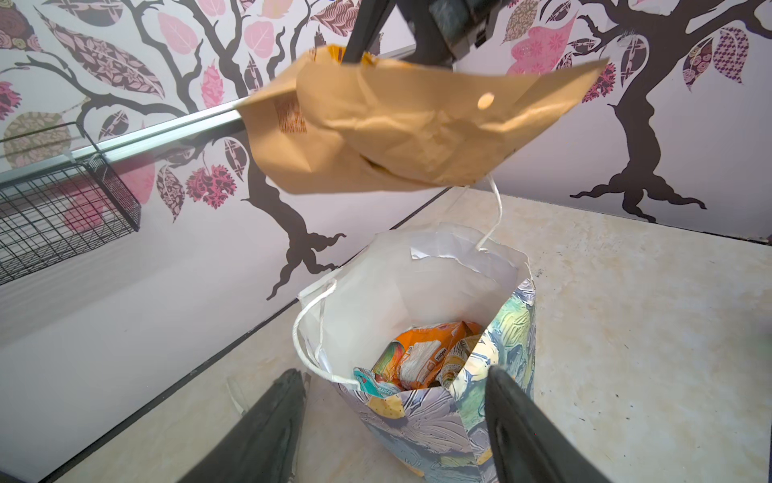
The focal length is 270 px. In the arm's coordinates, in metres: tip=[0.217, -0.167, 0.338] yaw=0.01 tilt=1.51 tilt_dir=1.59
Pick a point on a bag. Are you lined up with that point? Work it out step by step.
Bag: at (417, 422)
Spot straight below the gripper: below the picture
Gap right in the picture ≈ -0.010 m
Gap up in the picture ≈ 0.044 m
Picture right, in the arm's axes = (cos(yaw), sin(yaw)) = (cos(0.01), sin(0.01)) = (1.000, 0.010)
Picture up, in the arm's axes = (-sin(yaw), cos(yaw)) = (-0.010, 1.000)
Move = gap right * picture right + gap up * picture up = -0.010 * (1.000, 0.010) + 0.044 * (-0.010, 1.000) = (-0.010, 0.044) m
New position = tip + move = (0.217, -0.167) + (-0.010, 0.044) = (0.207, -0.123) m
Length of the move = sqrt((-0.010)^2 + 0.044^2) = 0.045 m
Lined up (within 0.02 m)? 0.045 >= 0.02, so no
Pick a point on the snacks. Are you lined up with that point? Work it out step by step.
Snacks: at (421, 351)
Spot straight below the gripper: below the picture
Gap right in the picture ≈ -0.012 m
Gap up in the picture ≈ 0.175 m
Picture right, in the arm's axes = (cos(yaw), sin(yaw)) = (cos(0.01), sin(0.01)) = (1.000, 0.010)
Picture up, in the arm's axes = (-sin(yaw), cos(yaw)) = (-0.010, 1.000)
Move = gap right * picture right + gap up * picture up = -0.012 * (1.000, 0.010) + 0.175 * (-0.010, 1.000) = (-0.014, 0.175) m
New position = tip + move = (0.217, -0.167) + (-0.014, 0.175) = (0.203, 0.008) m
Length of the move = sqrt((-0.014)^2 + 0.175^2) = 0.176 m
Lined up (within 0.02 m)? 0.176 >= 0.02, so no
